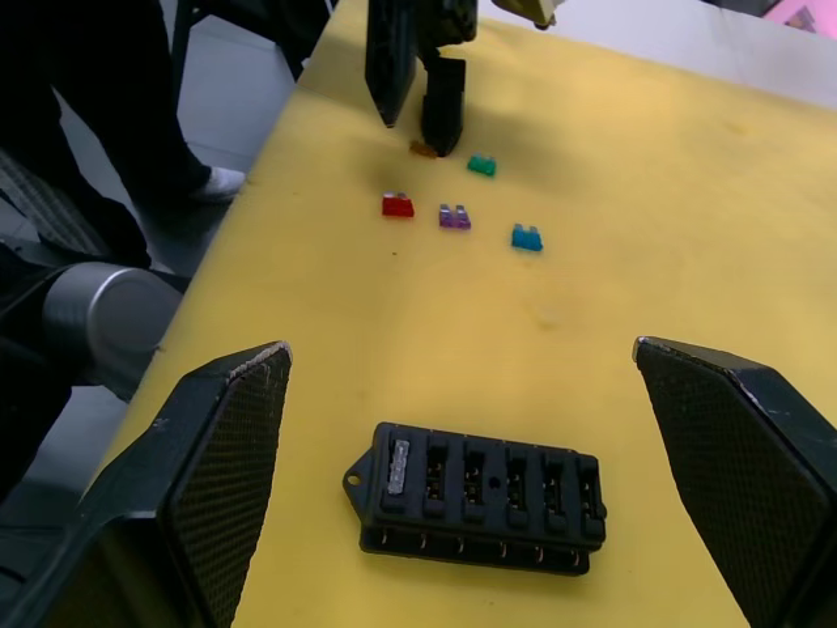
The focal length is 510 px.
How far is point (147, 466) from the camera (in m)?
0.06
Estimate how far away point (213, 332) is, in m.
0.24
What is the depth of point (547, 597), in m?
0.20
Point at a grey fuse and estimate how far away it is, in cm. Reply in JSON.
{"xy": [396, 466], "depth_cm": 18.6}
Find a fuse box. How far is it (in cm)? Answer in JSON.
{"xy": [479, 499], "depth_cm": 18.9}
